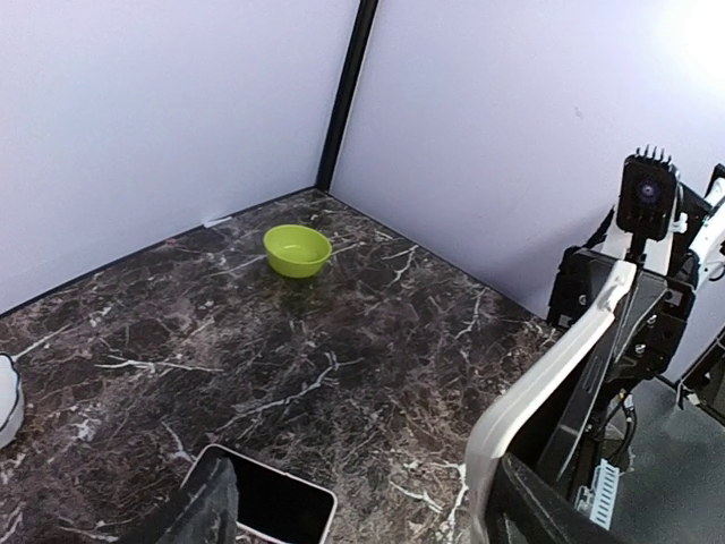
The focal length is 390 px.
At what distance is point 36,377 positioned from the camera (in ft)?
1.18

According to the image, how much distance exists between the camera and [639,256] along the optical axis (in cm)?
21.0

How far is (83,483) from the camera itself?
293 mm

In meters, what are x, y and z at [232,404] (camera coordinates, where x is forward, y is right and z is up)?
(0.430, -0.143, -0.155)

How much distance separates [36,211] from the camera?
1.391 ft

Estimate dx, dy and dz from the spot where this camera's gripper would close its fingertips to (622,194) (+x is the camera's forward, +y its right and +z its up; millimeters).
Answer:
(99, 159, 101)

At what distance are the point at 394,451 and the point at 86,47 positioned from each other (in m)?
0.66

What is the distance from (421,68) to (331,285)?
50.2 cm

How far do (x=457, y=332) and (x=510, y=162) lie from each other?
0.36 meters

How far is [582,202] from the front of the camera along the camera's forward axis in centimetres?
65.8

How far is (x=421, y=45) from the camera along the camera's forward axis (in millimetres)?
724

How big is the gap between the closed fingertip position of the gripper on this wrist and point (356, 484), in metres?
0.34

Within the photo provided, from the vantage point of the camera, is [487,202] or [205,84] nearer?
[205,84]

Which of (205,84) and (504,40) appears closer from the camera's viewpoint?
(205,84)

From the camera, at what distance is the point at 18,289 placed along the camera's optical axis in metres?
0.44

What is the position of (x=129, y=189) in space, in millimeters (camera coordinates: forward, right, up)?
(557, -367, 137)

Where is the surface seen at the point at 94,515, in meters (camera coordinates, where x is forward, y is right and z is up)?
(0.272, -0.255, -0.238)

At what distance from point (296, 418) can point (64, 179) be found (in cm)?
46.7

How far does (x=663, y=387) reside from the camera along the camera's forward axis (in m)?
0.63

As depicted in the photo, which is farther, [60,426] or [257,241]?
[257,241]

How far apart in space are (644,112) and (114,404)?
92.6 centimetres

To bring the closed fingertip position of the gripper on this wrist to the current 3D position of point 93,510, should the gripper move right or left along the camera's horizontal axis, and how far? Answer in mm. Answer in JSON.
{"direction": "left", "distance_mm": 261}

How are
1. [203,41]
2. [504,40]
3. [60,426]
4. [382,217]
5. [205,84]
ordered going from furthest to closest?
[382,217], [504,40], [205,84], [203,41], [60,426]

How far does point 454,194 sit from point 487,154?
0.12m

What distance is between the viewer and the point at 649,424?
0.54 meters

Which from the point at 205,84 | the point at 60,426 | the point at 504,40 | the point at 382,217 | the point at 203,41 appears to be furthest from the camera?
the point at 382,217

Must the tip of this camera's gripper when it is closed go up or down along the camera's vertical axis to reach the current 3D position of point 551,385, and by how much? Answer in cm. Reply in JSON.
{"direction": "up", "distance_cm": 2.2}
